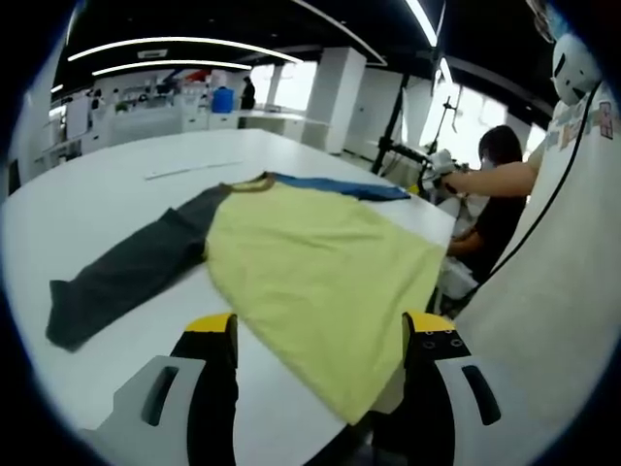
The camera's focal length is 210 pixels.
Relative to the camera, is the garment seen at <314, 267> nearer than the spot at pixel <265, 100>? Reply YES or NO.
YES
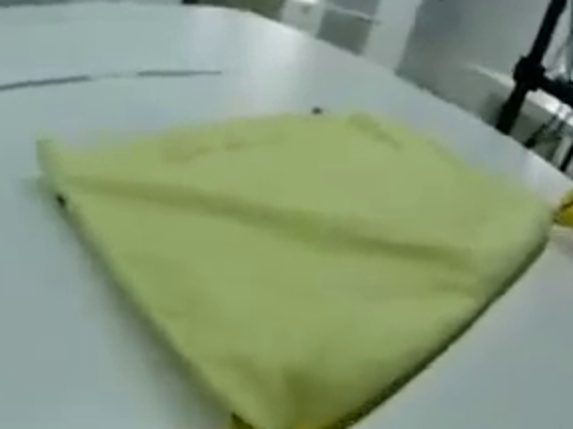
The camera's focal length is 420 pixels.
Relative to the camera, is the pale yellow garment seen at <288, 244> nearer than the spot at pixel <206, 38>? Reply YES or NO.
YES
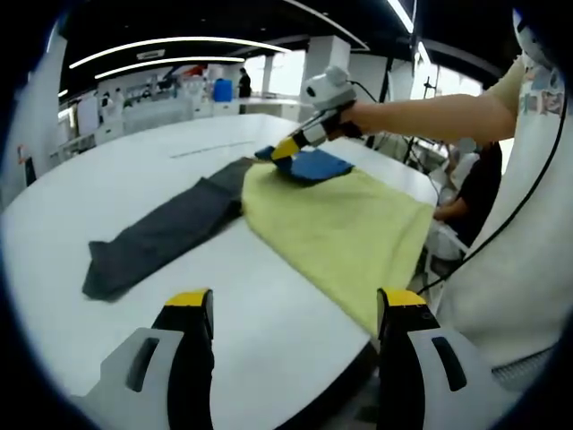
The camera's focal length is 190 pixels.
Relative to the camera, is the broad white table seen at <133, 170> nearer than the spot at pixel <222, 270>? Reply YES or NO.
NO
